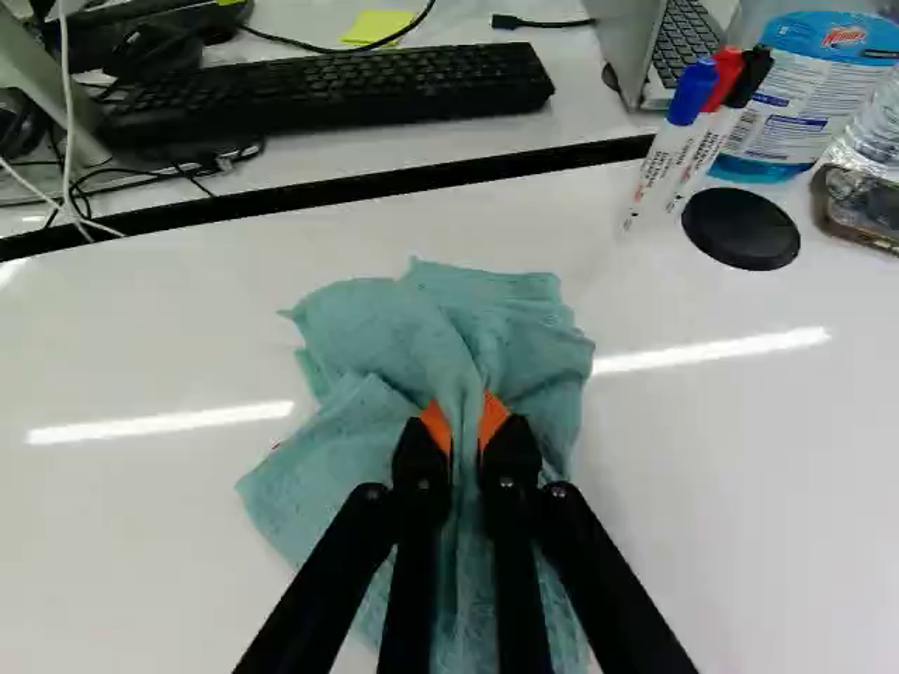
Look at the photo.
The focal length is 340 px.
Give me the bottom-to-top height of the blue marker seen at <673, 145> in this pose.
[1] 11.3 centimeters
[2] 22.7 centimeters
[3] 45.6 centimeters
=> 1
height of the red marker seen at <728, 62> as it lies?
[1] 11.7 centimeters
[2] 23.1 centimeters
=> 1
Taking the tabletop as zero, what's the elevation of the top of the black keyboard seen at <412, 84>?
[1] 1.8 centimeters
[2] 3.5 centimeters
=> 2
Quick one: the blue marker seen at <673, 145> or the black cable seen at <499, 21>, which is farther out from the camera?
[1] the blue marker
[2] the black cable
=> 2
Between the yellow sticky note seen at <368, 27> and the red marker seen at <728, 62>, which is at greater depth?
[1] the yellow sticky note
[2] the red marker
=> 1
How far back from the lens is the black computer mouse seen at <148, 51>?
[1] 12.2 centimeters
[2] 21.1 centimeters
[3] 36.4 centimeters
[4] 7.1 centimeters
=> 3
